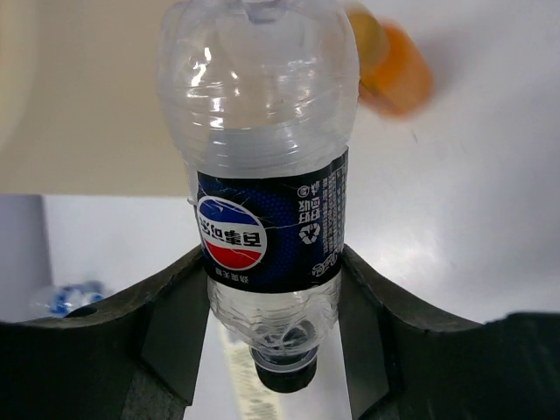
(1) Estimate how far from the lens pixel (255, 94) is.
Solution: 87 millimeters
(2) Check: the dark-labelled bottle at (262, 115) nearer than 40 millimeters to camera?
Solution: nope
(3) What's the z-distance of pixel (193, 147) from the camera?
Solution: 95 millimeters
